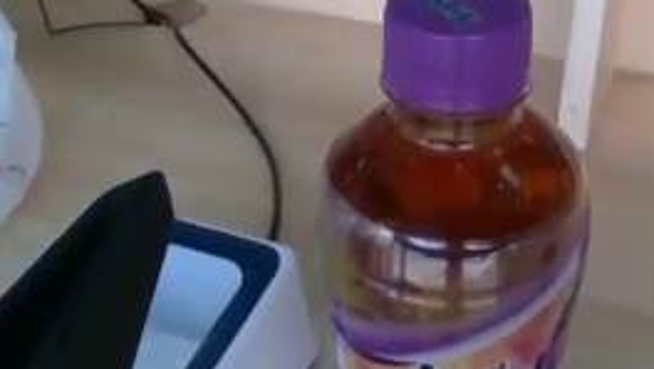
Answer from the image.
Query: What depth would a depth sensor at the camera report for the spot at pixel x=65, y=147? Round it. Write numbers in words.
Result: Fifty-two centimetres
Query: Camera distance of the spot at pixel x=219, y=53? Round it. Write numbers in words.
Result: Sixty centimetres
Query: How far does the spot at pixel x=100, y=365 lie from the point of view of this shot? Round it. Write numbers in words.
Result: Ten centimetres
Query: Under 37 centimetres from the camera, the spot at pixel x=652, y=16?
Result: No
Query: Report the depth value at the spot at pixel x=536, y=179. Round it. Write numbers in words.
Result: Sixteen centimetres
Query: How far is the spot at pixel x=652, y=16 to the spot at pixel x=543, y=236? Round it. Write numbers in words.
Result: Forty centimetres
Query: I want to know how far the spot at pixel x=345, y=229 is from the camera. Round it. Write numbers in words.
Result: Seventeen centimetres
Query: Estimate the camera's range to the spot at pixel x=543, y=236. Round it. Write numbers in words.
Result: Sixteen centimetres
